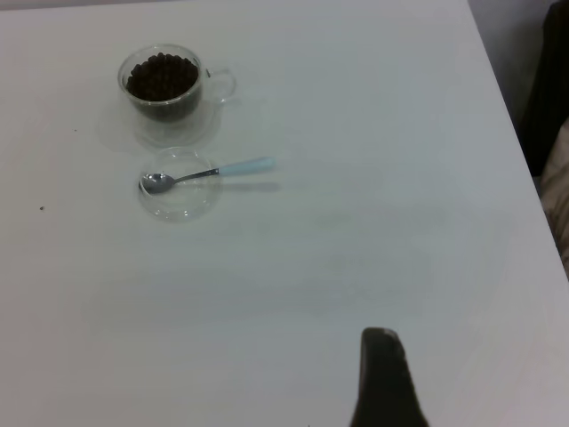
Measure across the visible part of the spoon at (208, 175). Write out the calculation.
Real span ≈ 14.4 cm
Endpoints: (139, 185), (274, 166)
Span in the image = √((274 − 139)² + (185 − 166)²) = 136 px
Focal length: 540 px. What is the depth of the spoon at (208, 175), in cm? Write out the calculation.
Distance = focal length × real span ÷ span in the image = 540 × 14.4 ÷ 136 = 57.2 cm
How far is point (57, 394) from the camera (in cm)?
46.2
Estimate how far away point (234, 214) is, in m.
0.551
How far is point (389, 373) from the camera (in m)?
0.102
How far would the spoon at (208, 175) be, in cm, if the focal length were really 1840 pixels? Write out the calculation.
Distance = focal length × real span ÷ span in the image = 1840 × 14.4 ÷ 136 = 194.8 cm
